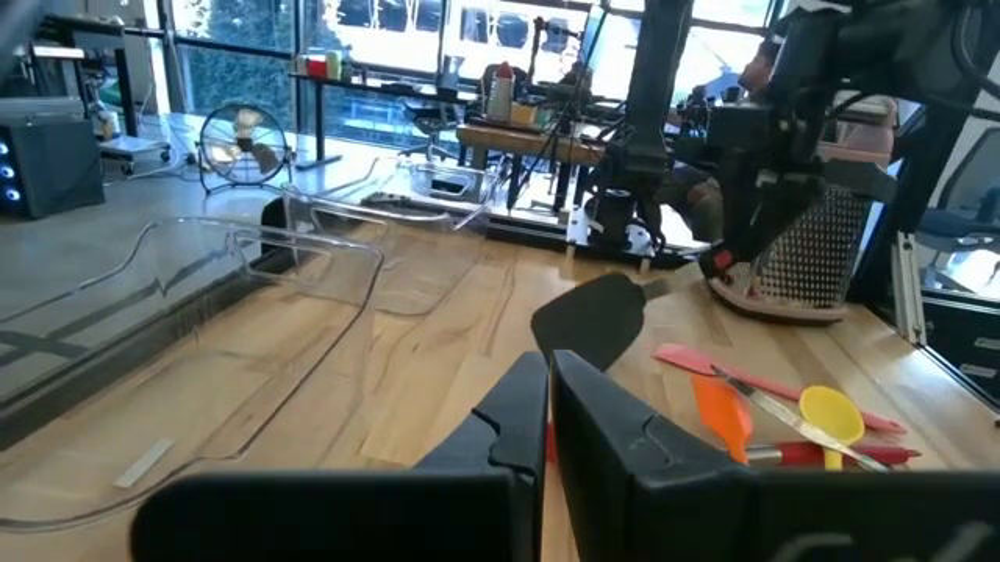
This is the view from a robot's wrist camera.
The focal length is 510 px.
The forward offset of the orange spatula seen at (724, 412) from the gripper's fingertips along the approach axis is 0.21 m.
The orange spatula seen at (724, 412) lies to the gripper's right.
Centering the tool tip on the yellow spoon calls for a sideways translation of 0.24 m right.
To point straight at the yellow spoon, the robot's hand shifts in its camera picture down.
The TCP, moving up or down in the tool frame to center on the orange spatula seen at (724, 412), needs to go 0.15 m down.
